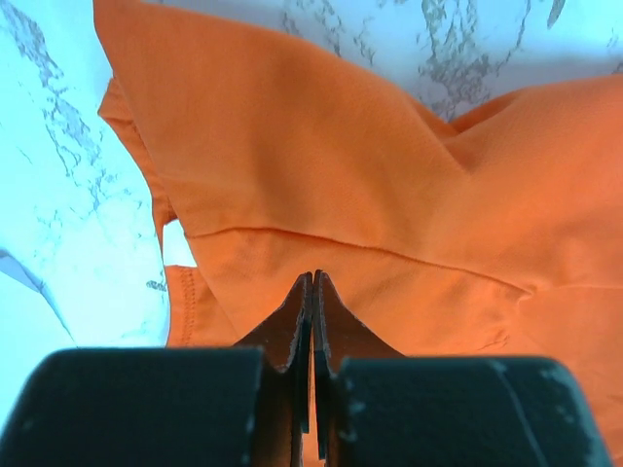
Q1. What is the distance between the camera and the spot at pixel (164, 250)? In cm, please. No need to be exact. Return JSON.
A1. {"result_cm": 18}

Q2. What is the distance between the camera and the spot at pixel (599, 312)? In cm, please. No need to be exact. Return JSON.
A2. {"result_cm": 23}

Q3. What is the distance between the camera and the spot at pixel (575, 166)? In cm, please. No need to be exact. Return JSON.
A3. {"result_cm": 16}

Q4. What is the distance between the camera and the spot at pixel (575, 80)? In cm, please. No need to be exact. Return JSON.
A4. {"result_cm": 15}

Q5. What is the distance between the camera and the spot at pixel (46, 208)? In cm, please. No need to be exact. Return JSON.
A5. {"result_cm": 17}

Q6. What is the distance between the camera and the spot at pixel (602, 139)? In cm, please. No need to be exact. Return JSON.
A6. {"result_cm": 15}

